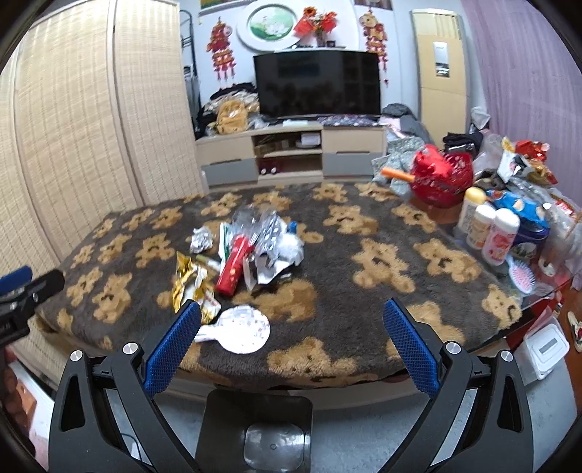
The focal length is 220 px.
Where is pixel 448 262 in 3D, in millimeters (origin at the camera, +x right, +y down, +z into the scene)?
(284, 41, 328)

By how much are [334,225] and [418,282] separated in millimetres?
215

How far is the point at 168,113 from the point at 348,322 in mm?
1180

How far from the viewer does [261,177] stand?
1712 mm

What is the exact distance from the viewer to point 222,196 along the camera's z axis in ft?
2.15

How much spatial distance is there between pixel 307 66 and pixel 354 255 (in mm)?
1849

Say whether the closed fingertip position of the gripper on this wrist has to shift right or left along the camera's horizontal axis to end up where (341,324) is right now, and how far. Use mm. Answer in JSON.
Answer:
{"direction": "right", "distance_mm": 64}

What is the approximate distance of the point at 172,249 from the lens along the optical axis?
441mm

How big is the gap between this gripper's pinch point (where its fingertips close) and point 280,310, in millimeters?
179

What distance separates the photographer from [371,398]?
1.471ft

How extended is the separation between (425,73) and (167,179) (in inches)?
81.66

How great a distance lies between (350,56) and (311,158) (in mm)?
1032

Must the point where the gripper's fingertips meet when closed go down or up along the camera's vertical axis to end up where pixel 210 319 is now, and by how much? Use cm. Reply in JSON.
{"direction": "down", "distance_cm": 6.9}

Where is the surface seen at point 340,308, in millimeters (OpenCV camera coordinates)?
(67, 93, 288)

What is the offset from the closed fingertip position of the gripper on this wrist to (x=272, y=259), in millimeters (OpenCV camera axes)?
(-27, -7, 195)

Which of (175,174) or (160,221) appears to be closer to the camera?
(160,221)

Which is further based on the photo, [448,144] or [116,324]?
[448,144]

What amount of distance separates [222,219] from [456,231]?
0.56 meters

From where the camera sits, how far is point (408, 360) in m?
0.08

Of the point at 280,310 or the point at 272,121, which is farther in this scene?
the point at 272,121

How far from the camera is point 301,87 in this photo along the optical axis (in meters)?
1.58

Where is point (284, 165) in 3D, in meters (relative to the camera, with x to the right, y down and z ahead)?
(-0.043, -0.594, 1.737)

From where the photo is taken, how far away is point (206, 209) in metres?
0.59

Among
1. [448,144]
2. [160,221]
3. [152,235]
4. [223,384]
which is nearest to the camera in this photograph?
[223,384]

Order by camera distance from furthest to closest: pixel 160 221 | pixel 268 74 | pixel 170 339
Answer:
pixel 268 74, pixel 160 221, pixel 170 339

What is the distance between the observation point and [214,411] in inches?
11.82

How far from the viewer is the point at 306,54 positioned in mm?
1411
